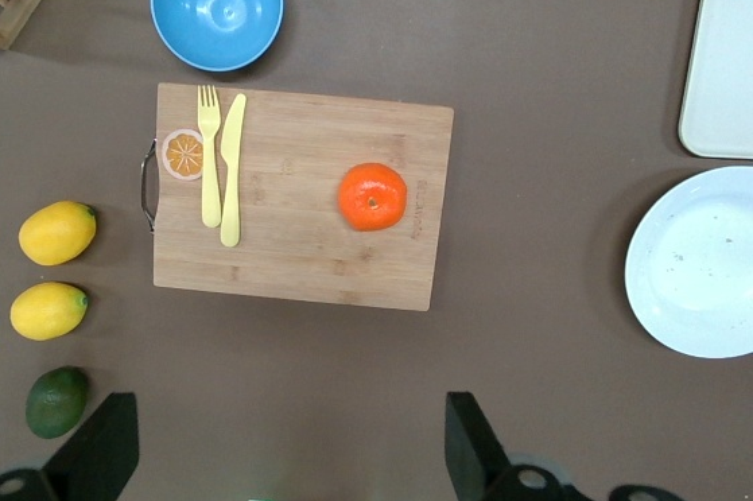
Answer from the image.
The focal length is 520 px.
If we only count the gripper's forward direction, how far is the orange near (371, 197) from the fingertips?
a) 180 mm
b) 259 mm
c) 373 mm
c
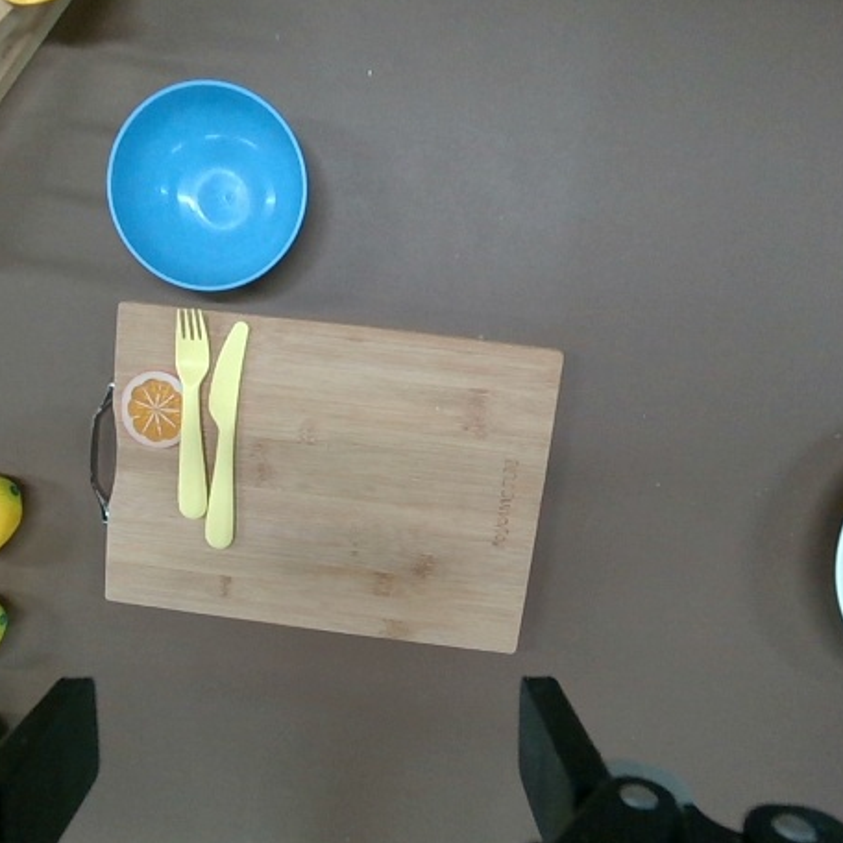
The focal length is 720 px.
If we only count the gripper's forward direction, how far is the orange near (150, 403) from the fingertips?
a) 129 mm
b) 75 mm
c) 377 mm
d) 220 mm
c
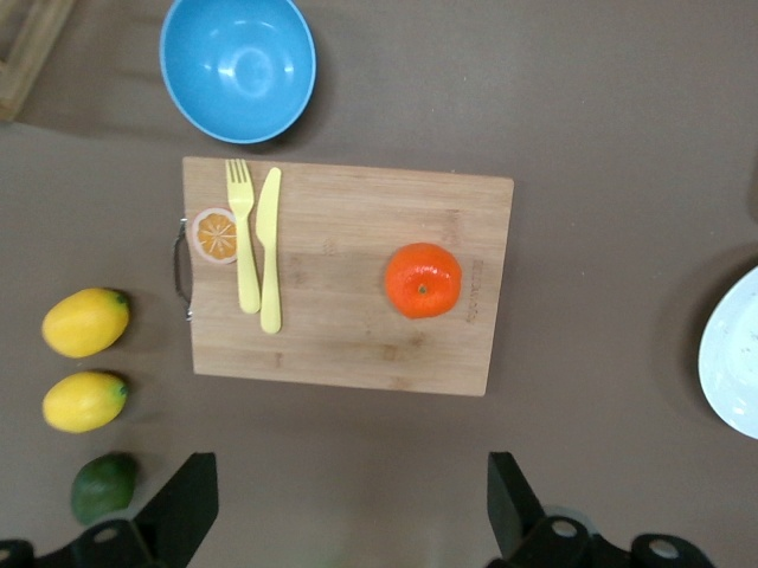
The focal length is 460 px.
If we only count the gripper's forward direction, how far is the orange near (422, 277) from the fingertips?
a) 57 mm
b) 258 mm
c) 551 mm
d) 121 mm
b
